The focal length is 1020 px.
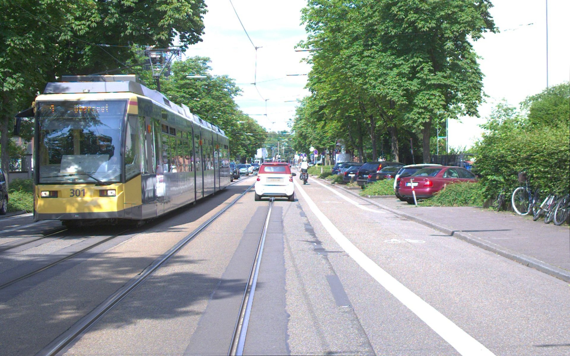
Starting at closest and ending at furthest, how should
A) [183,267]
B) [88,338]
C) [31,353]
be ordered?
1. [31,353]
2. [88,338]
3. [183,267]

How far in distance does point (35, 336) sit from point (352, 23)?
4342 cm

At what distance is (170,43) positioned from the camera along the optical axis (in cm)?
4462

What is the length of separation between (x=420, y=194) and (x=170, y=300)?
76.0 feet

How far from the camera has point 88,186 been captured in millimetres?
21179

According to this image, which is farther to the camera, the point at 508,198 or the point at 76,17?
the point at 76,17

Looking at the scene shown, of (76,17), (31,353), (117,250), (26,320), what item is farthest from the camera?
(76,17)

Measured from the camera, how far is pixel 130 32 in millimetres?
45706

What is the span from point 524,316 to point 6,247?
11.7 meters

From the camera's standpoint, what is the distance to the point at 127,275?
13709mm

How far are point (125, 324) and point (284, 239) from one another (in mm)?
10465

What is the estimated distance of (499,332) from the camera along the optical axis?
9.16 metres

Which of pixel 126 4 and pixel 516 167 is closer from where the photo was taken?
pixel 516 167

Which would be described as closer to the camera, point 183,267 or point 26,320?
point 26,320

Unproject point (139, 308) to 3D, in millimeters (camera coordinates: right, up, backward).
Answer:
(-1516, -1406, -10716)

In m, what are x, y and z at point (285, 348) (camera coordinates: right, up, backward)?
(0.02, -1.43, -8.37)

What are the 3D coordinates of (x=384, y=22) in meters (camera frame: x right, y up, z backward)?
(4.71, 7.01, -47.25)

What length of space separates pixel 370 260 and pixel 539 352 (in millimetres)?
7817

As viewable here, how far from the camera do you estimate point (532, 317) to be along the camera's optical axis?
393 inches

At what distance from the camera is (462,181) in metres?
37.0

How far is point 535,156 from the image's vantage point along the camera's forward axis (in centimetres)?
2471

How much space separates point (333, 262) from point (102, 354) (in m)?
7.97

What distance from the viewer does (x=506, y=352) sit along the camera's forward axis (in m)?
8.18
